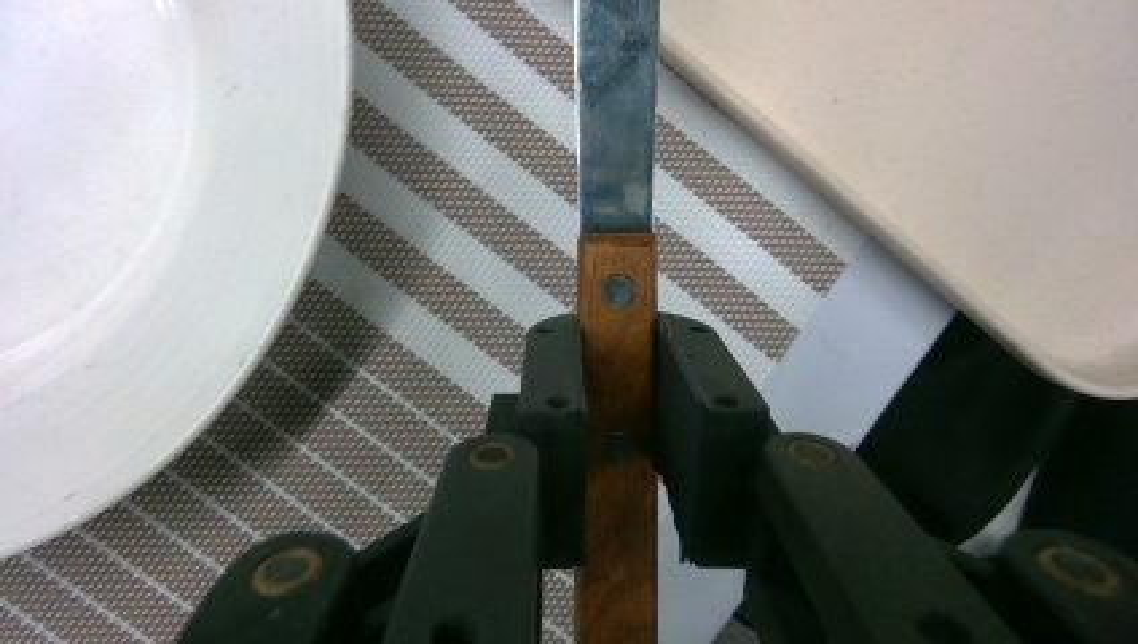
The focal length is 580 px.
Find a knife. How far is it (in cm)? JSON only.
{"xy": [621, 599], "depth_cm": 9.3}
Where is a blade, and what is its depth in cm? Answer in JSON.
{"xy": [629, 111], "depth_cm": 8.7}
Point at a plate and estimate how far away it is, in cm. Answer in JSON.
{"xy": [175, 100], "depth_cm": 14.5}
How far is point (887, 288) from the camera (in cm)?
16.5
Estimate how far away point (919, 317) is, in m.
0.165
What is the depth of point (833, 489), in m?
0.062
